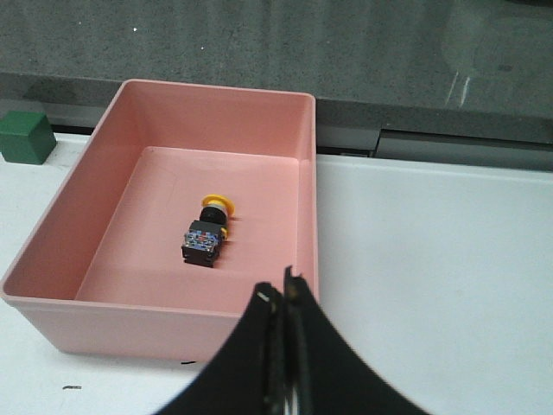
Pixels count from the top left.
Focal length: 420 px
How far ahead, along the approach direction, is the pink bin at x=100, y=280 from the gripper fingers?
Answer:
Around 284 mm.
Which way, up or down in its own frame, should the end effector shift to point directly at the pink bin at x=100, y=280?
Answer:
Down.
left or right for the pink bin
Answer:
Left.
